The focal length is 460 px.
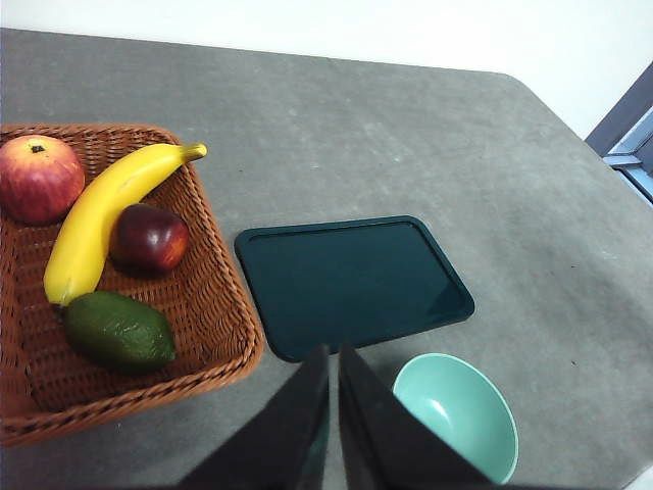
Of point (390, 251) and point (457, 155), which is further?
point (457, 155)

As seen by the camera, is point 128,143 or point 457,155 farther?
point 457,155

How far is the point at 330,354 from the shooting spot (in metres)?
0.459

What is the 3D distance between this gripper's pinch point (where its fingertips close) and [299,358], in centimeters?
32.9

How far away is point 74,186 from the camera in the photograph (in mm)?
414

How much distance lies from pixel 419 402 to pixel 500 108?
2.474ft

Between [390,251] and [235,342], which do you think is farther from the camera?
[390,251]

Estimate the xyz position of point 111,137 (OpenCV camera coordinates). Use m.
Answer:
(-0.221, -0.108, 0.464)

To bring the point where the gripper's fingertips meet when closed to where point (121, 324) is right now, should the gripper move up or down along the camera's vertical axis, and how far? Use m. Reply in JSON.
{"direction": "down", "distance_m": 0.029}

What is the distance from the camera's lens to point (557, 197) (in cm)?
83.2

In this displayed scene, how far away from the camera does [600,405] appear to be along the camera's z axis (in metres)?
0.543

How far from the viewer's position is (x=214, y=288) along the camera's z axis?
1.341ft

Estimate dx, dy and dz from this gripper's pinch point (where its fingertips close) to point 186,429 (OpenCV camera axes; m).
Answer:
(-0.119, 0.117, 0.248)

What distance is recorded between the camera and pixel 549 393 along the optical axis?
52.8cm

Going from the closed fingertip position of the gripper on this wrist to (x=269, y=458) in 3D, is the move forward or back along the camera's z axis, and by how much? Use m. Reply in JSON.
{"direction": "back", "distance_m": 0.050}

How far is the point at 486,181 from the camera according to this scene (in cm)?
78.3

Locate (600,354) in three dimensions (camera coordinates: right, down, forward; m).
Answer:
(0.343, 0.141, 0.600)

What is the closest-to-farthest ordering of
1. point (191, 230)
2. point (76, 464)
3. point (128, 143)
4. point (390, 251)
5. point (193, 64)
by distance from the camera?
point (76, 464) → point (191, 230) → point (128, 143) → point (390, 251) → point (193, 64)

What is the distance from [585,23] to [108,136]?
1.098 metres

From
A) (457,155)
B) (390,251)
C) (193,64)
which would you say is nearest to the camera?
(390,251)

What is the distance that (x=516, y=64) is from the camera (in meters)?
1.104

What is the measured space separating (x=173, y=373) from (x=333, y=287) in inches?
7.54

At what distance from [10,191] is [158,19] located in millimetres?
408

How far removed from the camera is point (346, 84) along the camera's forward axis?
82.8 centimetres

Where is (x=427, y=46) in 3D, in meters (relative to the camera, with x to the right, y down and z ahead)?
(0.189, -0.406, 0.950)

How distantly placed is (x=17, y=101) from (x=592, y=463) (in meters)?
0.745

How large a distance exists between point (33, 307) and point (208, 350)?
14.5 centimetres
